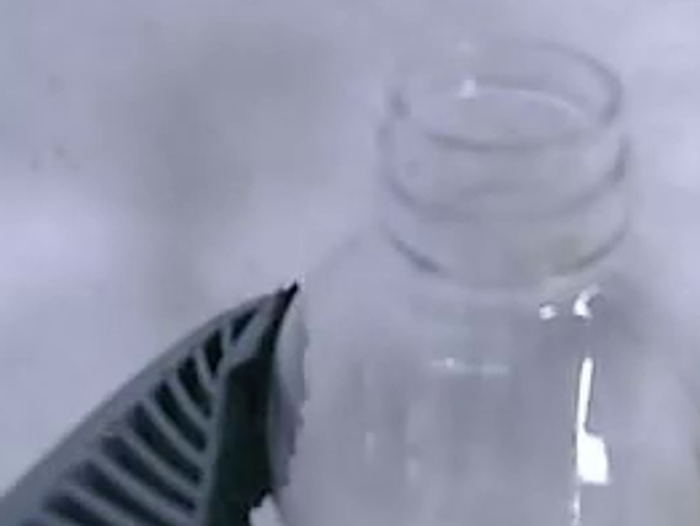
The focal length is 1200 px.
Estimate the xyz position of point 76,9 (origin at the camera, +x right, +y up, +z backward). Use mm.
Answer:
(-28, 26, -125)

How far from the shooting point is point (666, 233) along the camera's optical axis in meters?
0.134

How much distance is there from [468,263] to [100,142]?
0.044 metres

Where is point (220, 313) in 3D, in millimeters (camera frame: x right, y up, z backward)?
(-15, -6, -140)

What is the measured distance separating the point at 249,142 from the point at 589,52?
3.8 cm

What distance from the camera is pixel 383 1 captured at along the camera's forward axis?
12.2 cm

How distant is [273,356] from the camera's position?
141mm

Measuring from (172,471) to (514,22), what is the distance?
0.186 ft

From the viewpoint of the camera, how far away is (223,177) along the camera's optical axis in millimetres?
133

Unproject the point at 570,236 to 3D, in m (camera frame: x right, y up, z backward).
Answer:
(0.026, 0.003, -0.139)

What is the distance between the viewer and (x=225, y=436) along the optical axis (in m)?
0.128

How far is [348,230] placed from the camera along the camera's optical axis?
139 millimetres

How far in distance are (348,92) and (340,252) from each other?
21 millimetres

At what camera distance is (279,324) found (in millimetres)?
142

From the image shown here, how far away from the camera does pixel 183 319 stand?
14.1 cm

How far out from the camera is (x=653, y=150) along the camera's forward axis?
0.129 meters
